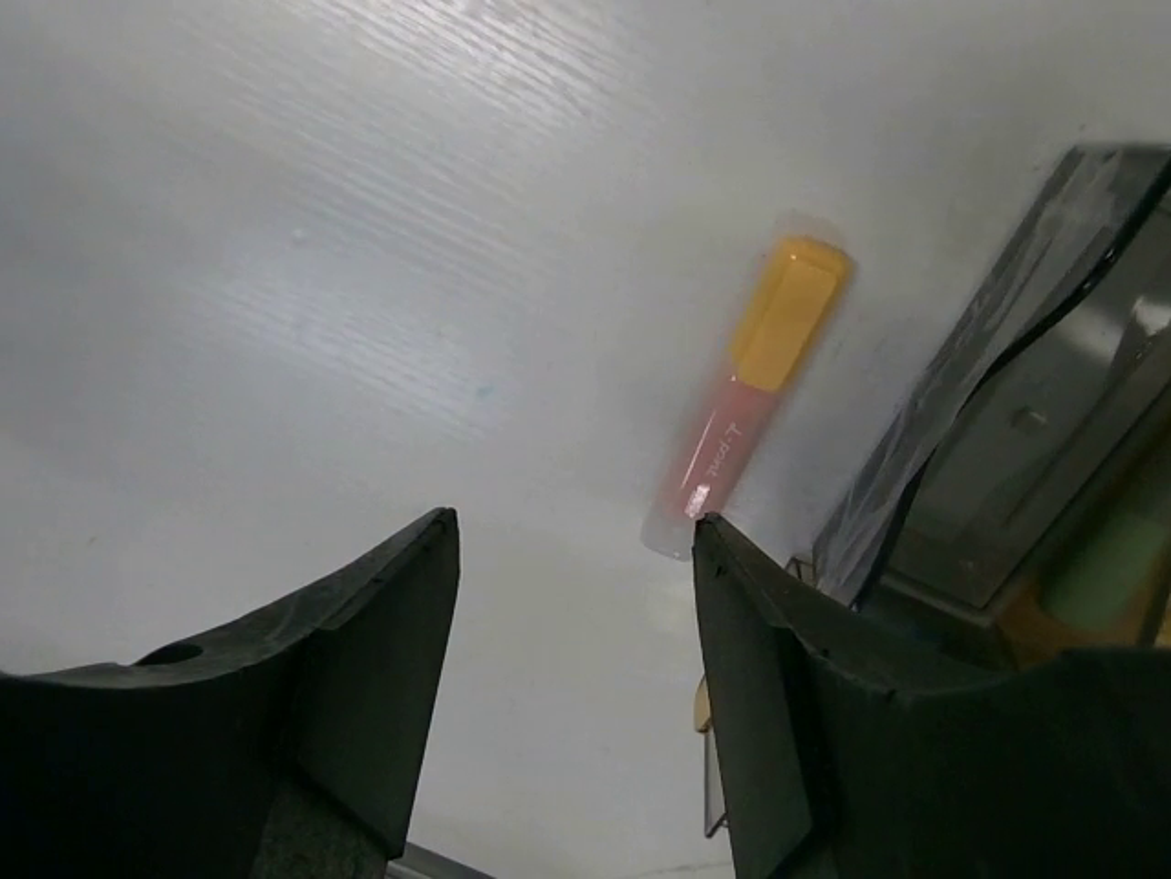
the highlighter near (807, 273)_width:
2 cm
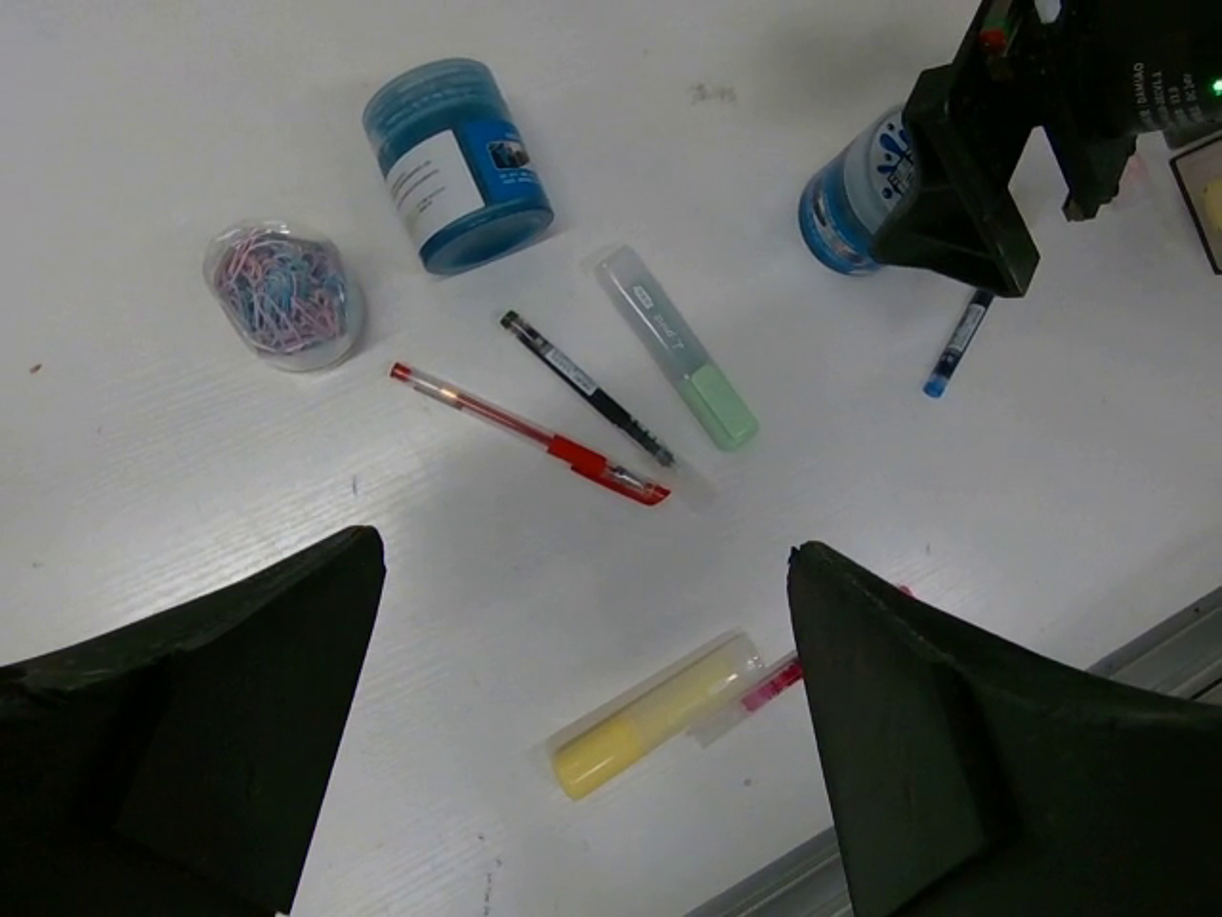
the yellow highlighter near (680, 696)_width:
3 cm
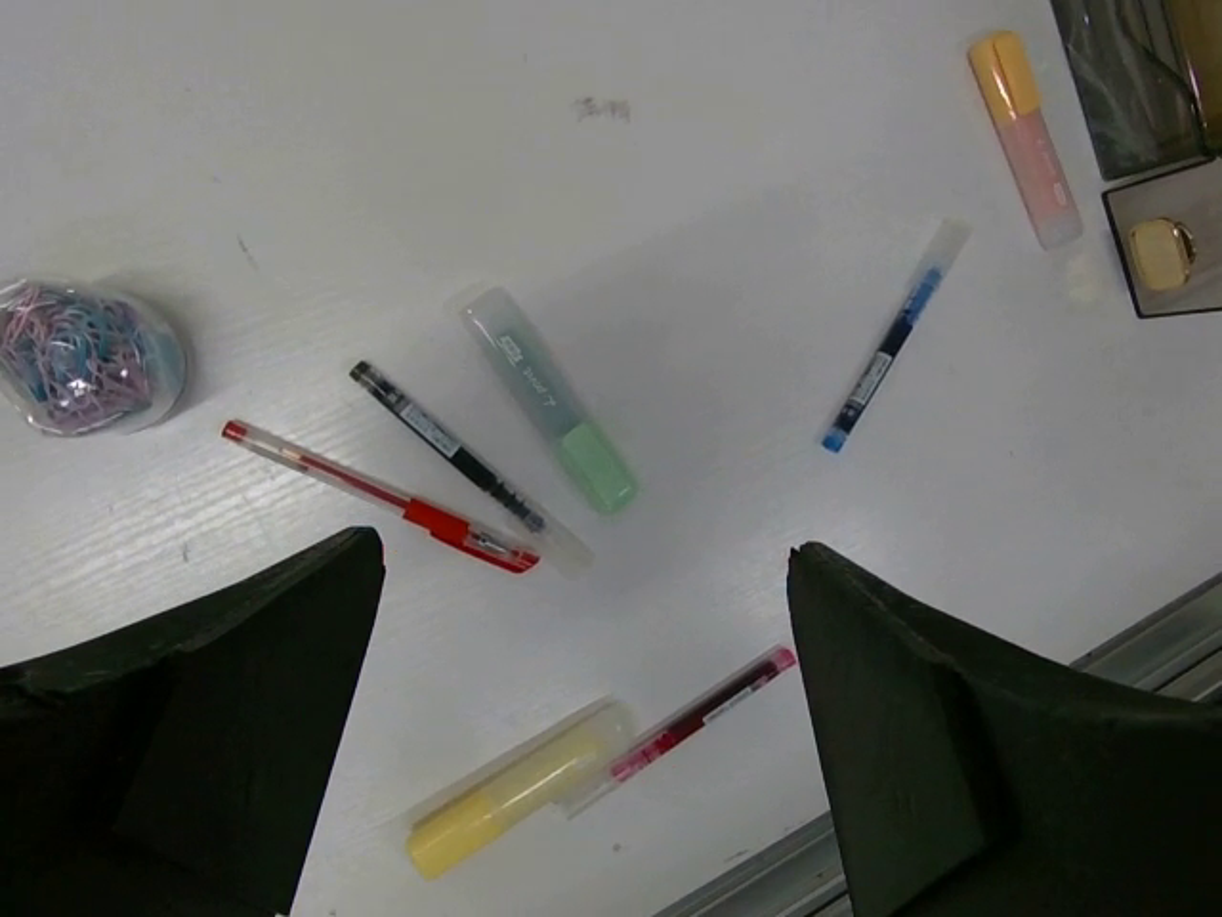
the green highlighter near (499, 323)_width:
2 cm
